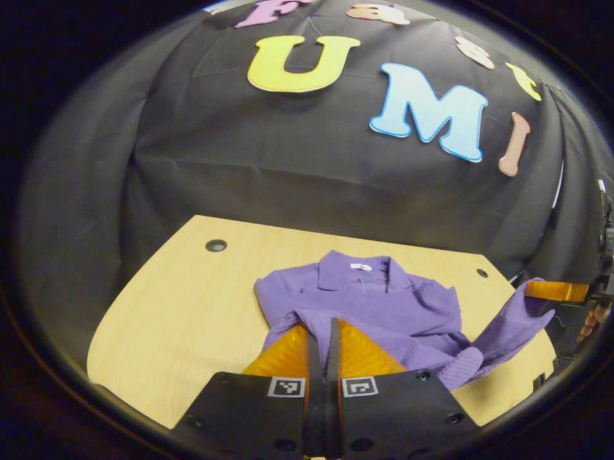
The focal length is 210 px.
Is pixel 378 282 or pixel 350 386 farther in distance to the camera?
pixel 378 282

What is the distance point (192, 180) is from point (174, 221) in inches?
8.97

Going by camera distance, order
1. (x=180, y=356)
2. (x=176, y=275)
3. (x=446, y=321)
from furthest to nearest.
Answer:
(x=176, y=275) → (x=446, y=321) → (x=180, y=356)

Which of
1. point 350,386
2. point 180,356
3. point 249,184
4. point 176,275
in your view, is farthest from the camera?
point 249,184

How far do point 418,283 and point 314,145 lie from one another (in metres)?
0.52

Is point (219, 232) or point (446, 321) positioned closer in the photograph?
point (446, 321)

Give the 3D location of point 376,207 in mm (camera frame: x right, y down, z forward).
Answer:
(216, -80, 611)

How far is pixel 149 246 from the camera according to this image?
0.82 m

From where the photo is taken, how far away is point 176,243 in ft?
1.58

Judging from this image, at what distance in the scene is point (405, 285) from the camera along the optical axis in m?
0.44

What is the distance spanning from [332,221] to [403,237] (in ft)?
0.87

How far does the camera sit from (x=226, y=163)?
1.983 feet

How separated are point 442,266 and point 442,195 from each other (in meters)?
0.27

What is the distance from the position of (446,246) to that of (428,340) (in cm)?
52.2

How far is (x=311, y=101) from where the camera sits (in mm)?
500

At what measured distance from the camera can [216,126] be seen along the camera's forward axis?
560 millimetres

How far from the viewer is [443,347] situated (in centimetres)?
26.0

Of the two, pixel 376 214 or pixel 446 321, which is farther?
pixel 376 214

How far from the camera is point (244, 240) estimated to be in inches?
21.67

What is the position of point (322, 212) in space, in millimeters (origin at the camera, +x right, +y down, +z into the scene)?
(46, -63, 635)

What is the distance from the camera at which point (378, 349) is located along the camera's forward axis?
0.10 m

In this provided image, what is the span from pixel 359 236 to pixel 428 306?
364 mm

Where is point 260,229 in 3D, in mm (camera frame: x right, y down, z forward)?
(-144, -4, 622)
